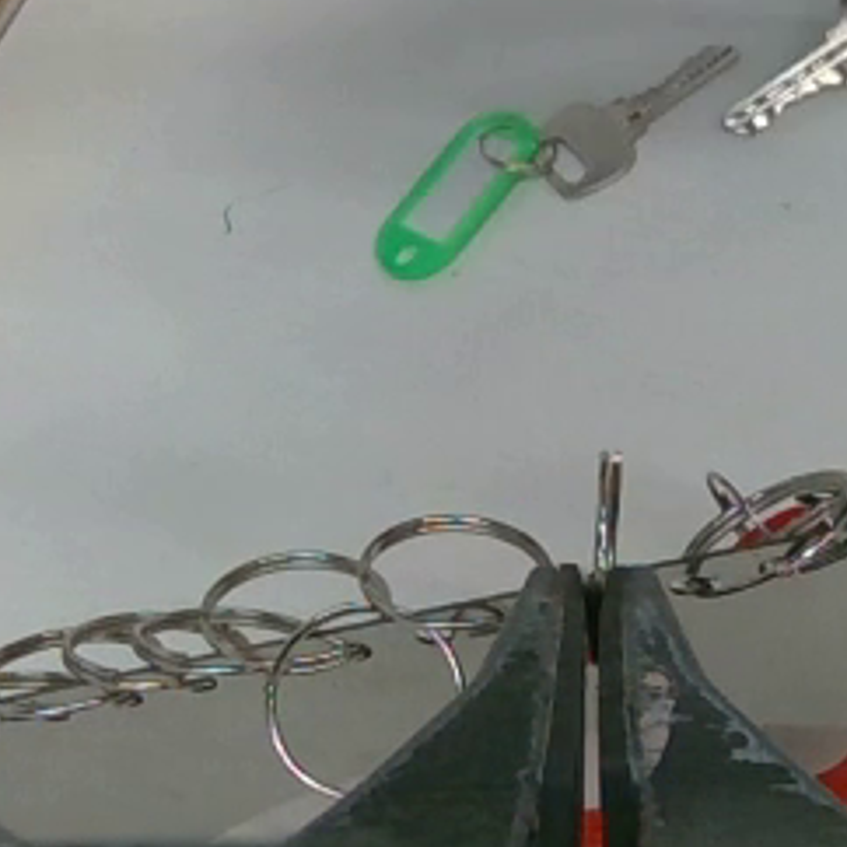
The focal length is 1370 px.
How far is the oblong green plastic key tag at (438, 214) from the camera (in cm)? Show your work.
Real span ≈ 4.9 cm
Edges: (388, 273), (524, 117)
Span in the image = √((524 - 388)² + (273 - 117)²) = 207 px
Depth = focal length · real span / span in the image = 1370 · 4.9 / 207 = 32.4 cm
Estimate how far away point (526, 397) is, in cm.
28.0
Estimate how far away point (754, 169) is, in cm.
29.4
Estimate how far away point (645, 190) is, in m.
0.30
